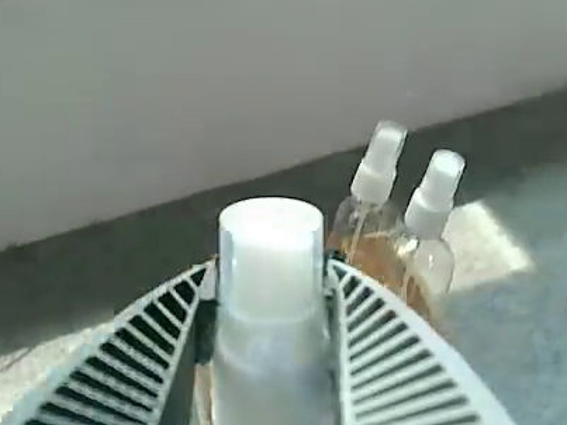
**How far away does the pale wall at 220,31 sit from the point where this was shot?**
46.3 centimeters

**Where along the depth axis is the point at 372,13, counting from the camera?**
50.3 centimeters

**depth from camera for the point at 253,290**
12.0 centimeters

